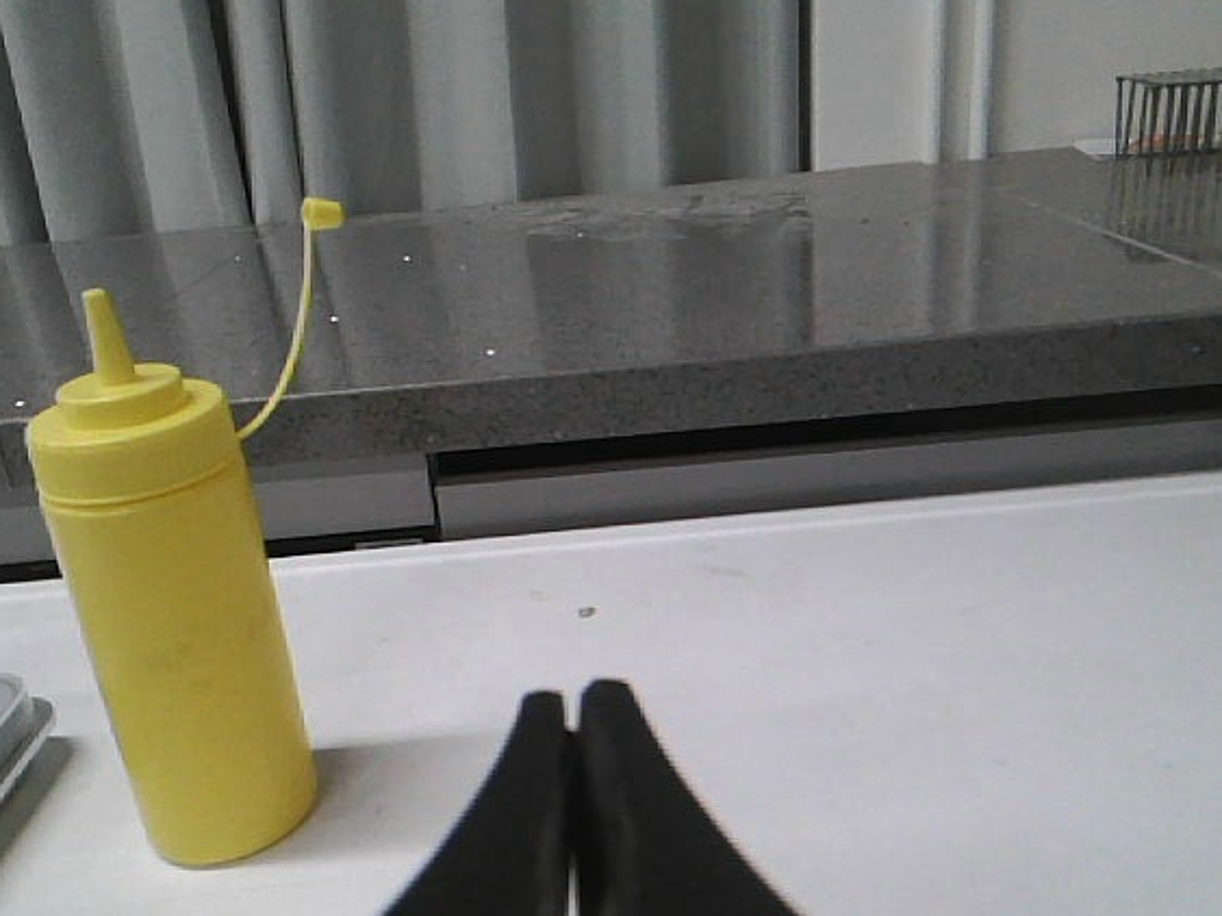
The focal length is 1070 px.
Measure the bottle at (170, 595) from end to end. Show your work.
Real size ≈ 19.9 cm
Edges: (94, 289), (236, 857)
Size in the image = √((236 - 94)² + (857 - 289)²) = 585 px
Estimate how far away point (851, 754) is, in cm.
40.7
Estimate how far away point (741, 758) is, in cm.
41.1
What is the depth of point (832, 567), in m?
0.540
